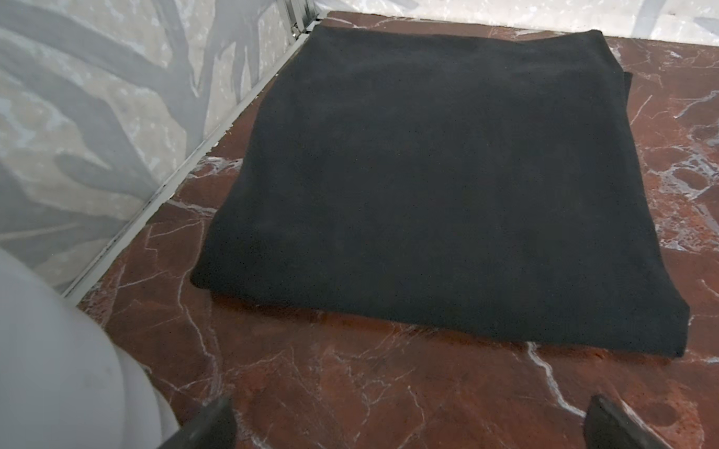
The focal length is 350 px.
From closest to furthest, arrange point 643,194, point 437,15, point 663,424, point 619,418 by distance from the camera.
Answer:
point 619,418, point 663,424, point 643,194, point 437,15

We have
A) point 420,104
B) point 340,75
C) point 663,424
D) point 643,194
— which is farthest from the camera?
point 340,75

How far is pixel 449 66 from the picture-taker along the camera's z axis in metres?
0.265

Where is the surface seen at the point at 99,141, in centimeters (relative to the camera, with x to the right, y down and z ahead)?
(-19.2, -5.9, 29.6)

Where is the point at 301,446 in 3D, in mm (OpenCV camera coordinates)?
(-24, 90, 160)

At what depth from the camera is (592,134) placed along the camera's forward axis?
202 mm

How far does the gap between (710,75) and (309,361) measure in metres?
0.373

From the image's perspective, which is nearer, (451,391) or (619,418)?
(619,418)

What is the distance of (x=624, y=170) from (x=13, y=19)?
374mm

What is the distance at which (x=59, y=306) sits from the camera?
0.362ft

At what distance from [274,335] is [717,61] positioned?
1.331 ft

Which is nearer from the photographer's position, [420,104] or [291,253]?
[291,253]

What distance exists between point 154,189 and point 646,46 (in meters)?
0.464

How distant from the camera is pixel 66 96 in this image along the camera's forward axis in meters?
0.272

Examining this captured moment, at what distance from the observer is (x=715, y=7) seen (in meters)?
0.287

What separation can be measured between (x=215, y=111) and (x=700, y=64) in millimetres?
459

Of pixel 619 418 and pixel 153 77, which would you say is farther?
pixel 153 77

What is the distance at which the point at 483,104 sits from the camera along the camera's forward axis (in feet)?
0.753

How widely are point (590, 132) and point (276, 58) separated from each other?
1.233 ft

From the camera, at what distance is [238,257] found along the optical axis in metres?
0.197

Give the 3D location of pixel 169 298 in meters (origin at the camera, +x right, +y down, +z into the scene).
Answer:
(-0.104, 0.038, 0.216)

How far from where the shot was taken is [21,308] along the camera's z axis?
0.091 m

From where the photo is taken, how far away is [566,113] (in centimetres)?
21.3
